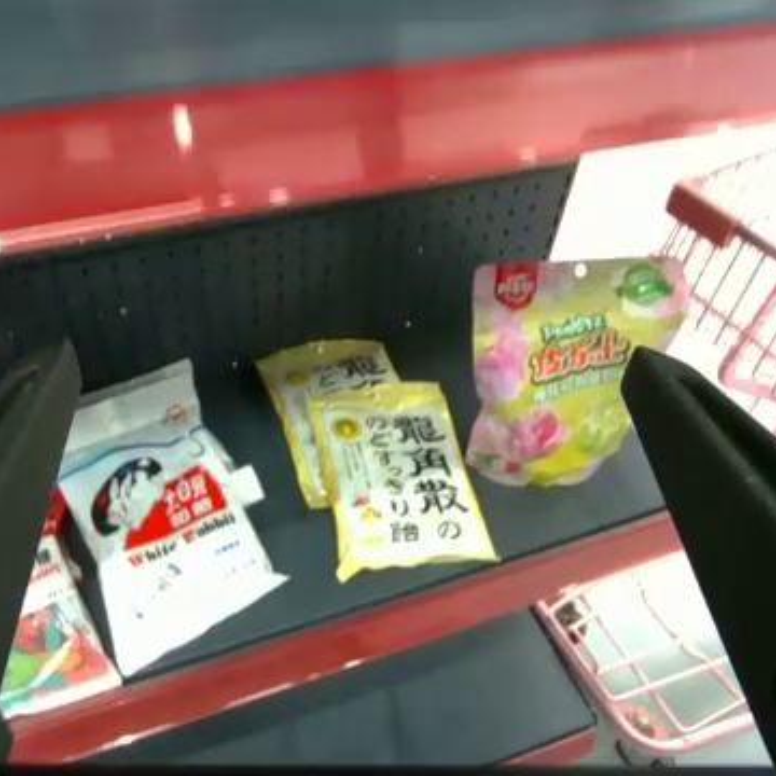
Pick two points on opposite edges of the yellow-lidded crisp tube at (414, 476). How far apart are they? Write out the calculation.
Actual span ≈ 12.3 cm
Edge pixels: (327, 491), (463, 468)
Span in pixels = √((463 - 327)² + (491 - 468)²) = 138 px
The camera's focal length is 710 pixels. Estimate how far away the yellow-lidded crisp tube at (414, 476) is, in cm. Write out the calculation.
Distance from the camera = focal length · actual span / span in pixels = 710 · 12.3 / 138 = 63.3 cm
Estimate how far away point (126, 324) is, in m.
0.653
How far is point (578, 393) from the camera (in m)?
0.580
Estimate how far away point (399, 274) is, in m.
0.722
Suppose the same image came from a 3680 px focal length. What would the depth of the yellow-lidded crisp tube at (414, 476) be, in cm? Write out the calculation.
Distance from the camera = focal length · actual span / span in pixels = 3680 · 12.3 / 138 = 328.0 cm
